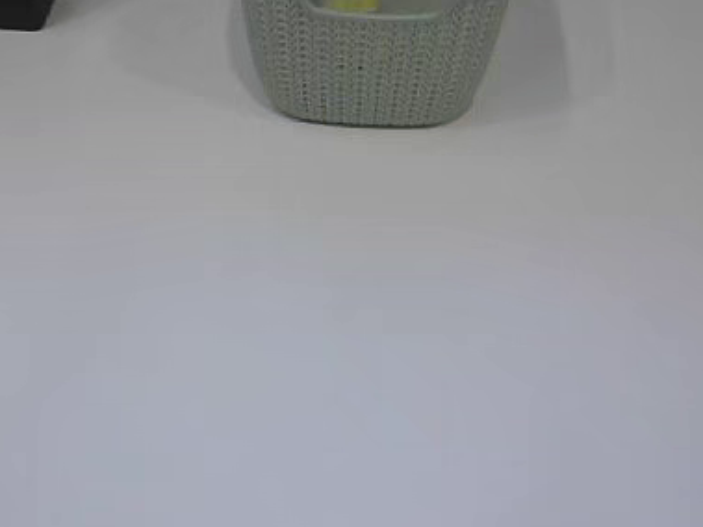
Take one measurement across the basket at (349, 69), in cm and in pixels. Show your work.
Real size: about 13.2 cm
Opposite edges: (253, 51), (490, 51)
Size in the image = 490 - 253 = 237 px
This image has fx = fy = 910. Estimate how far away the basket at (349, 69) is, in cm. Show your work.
Depth = focal length * real size / size in the image = 910 * 13.2 / 237 = 50.7 cm
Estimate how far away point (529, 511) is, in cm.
38.0
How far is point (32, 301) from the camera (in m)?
0.446
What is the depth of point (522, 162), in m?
0.522
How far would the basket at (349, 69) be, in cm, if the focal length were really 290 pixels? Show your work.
Depth = focal length * real size / size in the image = 290 * 13.2 / 237 = 16.2 cm
